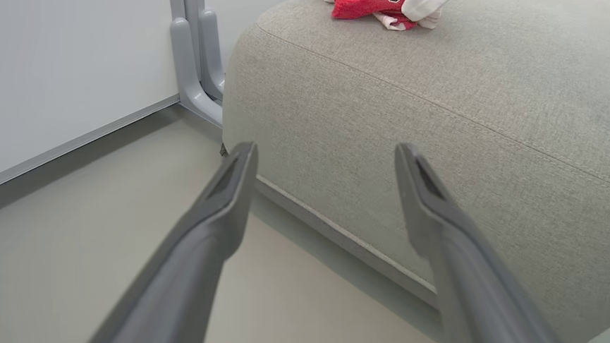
Operator: Depth-wise, which is further back, the grey seat at (464, 103) or point (218, 190)?
Robot: The grey seat at (464, 103)
Operator: Need depth of point (264, 130) from the camera. [mm]
Robot: About 462 mm
Operator: Between point (257, 310) and point (336, 113), which is at greater depth?
Robot: Point (257, 310)
Operator: Depth order question: does point (412, 338) come after point (470, 83) going away from the camera?
Robot: Yes
Operator: What distance is point (477, 113) from the camera at, in mm?
Robot: About 330 mm
